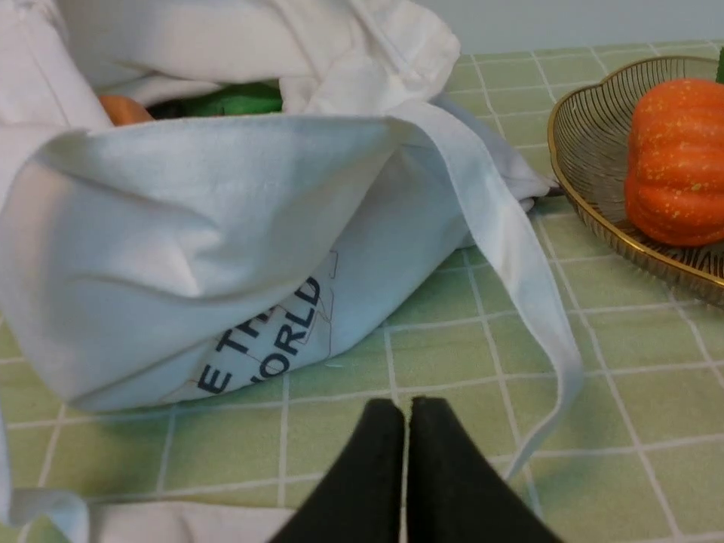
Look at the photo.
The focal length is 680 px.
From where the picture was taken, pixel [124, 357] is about 24.9 centimeters away.
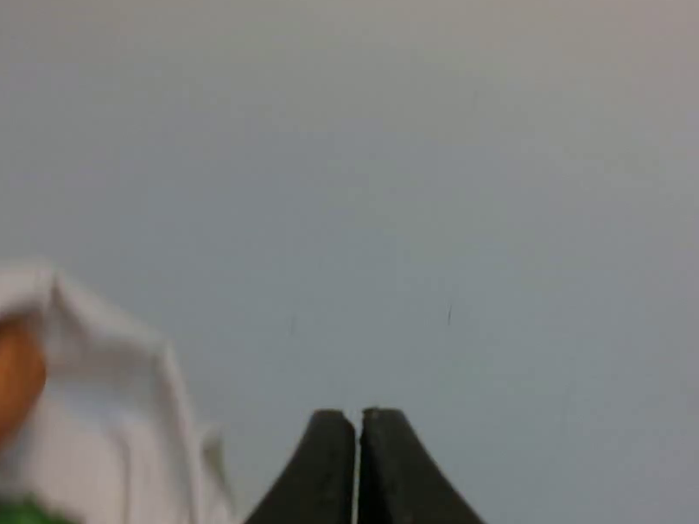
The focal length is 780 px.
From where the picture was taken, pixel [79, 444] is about 41.8 centimeters away.
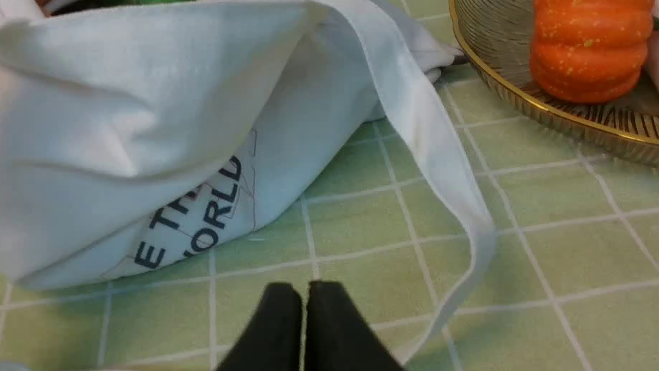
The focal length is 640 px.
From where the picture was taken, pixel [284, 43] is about 25.1 centimeters away.
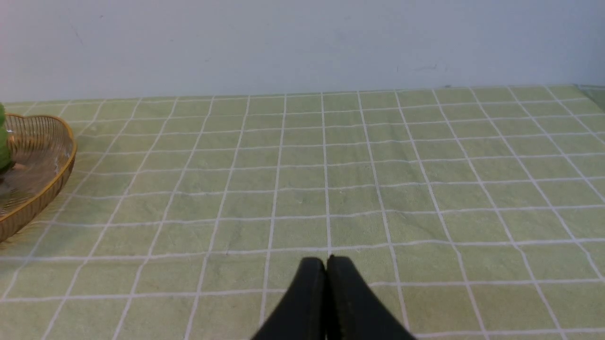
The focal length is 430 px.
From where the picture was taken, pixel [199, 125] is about 51.0 centimeters away.
